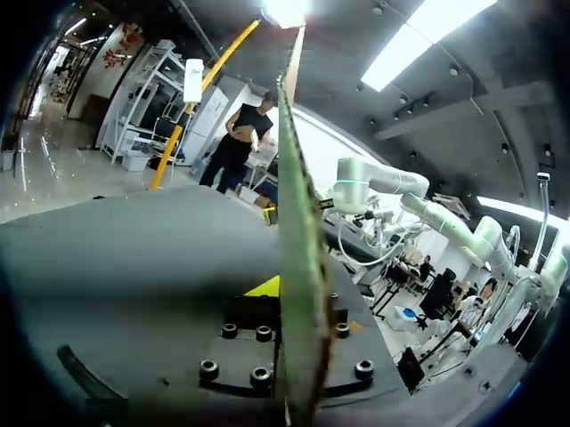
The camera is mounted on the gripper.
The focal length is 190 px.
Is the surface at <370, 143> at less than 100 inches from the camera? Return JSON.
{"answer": false}
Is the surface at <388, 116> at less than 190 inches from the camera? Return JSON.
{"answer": true}
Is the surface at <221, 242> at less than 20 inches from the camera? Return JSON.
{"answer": true}
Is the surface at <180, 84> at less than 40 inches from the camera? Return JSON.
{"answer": false}
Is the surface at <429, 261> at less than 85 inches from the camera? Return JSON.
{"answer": false}
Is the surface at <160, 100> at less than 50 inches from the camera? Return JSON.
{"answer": false}
